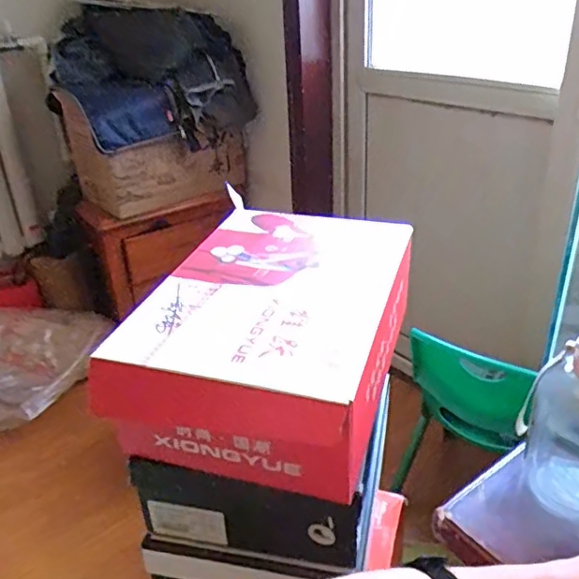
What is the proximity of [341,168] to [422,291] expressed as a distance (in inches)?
19.54

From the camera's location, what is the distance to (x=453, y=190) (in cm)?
131.0

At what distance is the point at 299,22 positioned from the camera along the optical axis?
148.6 cm

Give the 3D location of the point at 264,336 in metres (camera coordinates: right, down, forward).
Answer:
(-0.022, 0.042, 0.503)

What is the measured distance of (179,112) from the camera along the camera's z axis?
160.8 cm

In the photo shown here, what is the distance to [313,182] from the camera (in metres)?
1.768

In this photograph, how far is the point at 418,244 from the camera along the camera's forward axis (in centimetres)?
139.0

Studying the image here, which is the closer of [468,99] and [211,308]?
[211,308]

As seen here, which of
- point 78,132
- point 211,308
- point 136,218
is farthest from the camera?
point 78,132

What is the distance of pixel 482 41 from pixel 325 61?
0.456 meters

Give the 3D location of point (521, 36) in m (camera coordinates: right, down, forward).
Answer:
(0.668, -0.730, 1.602)

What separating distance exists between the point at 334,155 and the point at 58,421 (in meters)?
1.074

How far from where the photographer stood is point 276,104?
186.4cm

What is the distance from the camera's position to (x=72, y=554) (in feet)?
4.186

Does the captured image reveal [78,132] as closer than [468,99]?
No

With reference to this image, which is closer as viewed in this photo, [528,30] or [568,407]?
[568,407]

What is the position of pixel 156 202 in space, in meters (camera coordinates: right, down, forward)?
(-0.407, -0.267, 1.755)

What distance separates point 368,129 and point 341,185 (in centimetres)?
18.2

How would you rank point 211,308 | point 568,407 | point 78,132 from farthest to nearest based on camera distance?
point 78,132 → point 568,407 → point 211,308

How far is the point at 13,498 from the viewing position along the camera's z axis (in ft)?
4.485

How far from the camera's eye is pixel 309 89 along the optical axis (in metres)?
1.608

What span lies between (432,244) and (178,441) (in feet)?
3.305

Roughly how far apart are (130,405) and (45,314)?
1.332 meters
